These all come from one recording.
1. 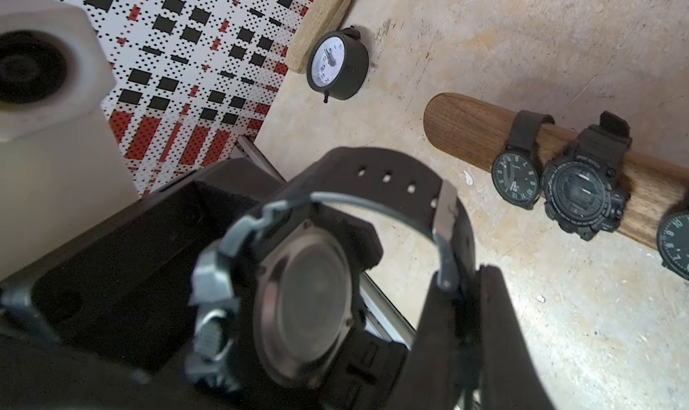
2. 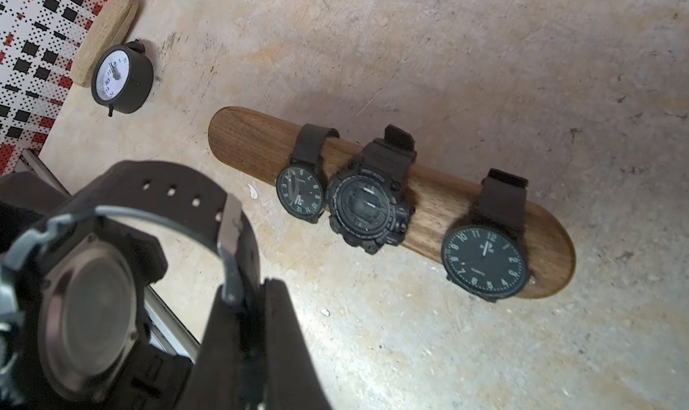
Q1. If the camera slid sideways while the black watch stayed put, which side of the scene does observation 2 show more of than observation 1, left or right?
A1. right

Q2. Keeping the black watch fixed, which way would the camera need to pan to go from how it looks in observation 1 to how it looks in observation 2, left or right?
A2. right

